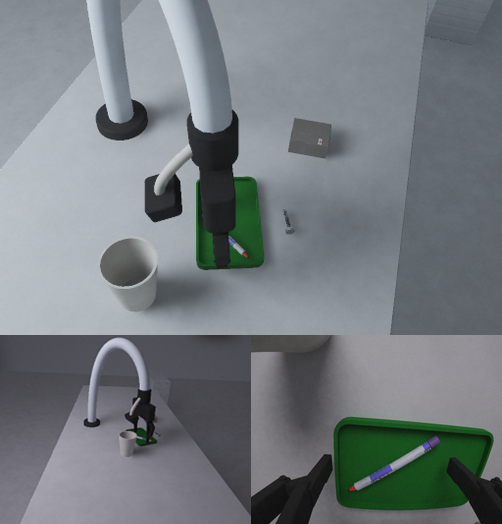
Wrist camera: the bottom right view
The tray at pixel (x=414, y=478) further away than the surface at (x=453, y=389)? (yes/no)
yes
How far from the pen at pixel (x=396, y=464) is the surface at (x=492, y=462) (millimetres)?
The vector from the surface at (x=492, y=462) to the pen at pixel (x=396, y=464) has a length of 130 mm.
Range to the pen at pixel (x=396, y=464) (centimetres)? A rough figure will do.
The pen at pixel (x=396, y=464) appears at a camera distance of 13 cm.
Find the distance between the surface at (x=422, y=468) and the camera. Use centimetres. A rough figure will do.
The surface at (x=422, y=468) is at a depth of 14 cm.
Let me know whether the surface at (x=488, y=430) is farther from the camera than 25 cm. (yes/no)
no
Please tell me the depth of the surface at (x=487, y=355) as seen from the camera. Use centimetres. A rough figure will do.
In this image, the depth of the surface at (x=487, y=355) is roughly 11 cm.
